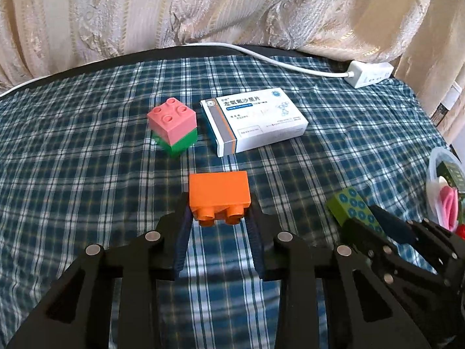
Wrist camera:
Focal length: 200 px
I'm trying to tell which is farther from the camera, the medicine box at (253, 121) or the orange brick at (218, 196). Given the medicine box at (253, 121) and the orange brick at (218, 196), the farther one from the lens is the medicine box.
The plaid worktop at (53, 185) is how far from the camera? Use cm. Measured from the camera, the plaid worktop at (53, 185) is 15.5 centimeters away.
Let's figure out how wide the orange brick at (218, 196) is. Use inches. Side to side, the width of the orange brick at (218, 196) is about 1.2 inches.
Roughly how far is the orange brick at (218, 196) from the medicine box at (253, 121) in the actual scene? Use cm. The 3D distance between the orange brick at (218, 196) and the medicine box at (253, 121) comes to 10.9 centimeters.
